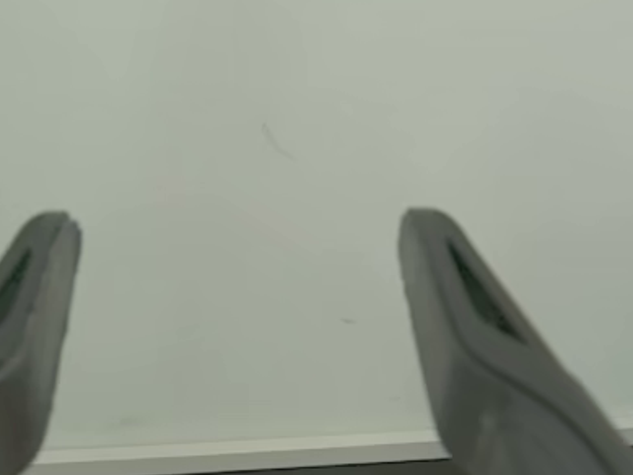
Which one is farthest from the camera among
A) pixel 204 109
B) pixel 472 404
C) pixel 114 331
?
pixel 114 331

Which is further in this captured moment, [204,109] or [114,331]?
[114,331]

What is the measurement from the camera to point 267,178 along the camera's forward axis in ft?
2.038

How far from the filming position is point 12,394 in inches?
3.15

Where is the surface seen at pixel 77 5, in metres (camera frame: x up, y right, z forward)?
(0.162, -0.166, 0.530)

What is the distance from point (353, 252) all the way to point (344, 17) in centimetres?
19.8

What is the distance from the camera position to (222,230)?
637mm

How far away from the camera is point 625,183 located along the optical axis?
0.683 m

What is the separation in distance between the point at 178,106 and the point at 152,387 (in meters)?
0.264

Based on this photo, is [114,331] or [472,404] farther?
[114,331]

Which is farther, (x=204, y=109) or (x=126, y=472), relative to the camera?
(x=126, y=472)

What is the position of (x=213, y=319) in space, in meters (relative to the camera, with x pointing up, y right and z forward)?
(-0.069, -0.087, 0.677)

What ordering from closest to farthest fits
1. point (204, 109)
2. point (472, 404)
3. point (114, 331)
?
point (472, 404), point (204, 109), point (114, 331)

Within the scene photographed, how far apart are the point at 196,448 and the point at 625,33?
19.80 inches

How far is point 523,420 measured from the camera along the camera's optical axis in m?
0.077

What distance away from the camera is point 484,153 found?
64.5 centimetres

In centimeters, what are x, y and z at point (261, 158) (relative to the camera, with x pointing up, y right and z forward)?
(6.1, -4.2, 61.2)

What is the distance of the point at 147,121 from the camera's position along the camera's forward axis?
580 mm

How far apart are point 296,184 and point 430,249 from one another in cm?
53.2

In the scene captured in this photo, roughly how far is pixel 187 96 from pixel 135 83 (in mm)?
40

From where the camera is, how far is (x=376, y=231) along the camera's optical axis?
662mm

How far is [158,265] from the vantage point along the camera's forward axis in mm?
642

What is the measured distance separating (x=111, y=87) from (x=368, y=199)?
0.222 meters
